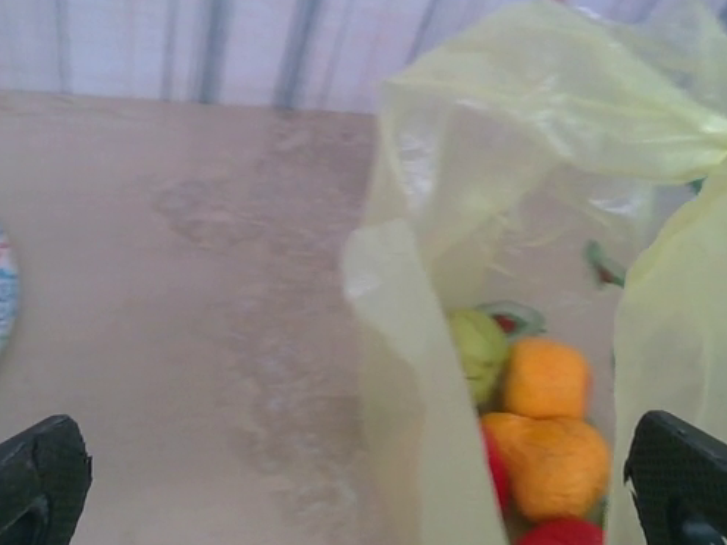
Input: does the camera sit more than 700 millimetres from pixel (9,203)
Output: no
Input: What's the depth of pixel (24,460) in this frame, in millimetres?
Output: 82 millimetres
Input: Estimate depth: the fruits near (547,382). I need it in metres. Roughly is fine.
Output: 0.39 metres
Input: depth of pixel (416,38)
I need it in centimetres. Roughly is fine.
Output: 59 centimetres
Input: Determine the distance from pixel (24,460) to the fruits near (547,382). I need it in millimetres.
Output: 354 millimetres
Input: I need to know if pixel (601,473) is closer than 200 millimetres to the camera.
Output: no
